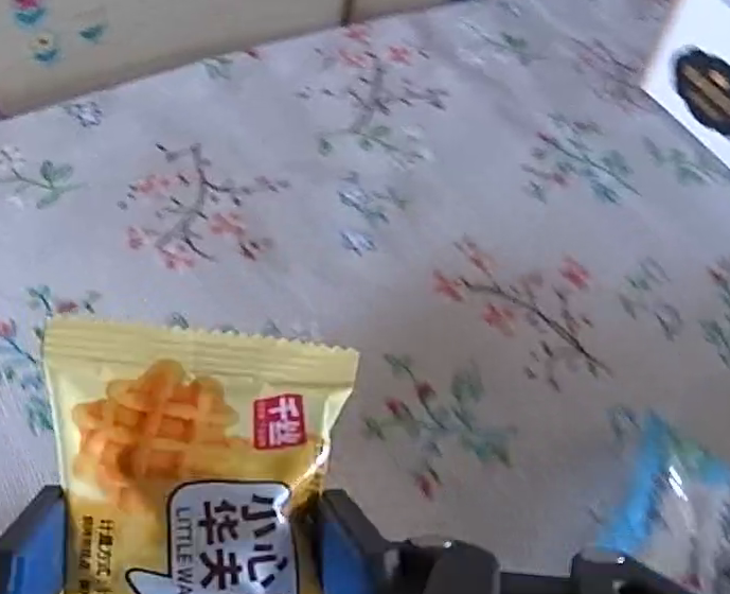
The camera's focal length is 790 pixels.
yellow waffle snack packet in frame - 1.
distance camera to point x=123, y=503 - 0.133 meters.
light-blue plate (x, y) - Light-blue plate not found.
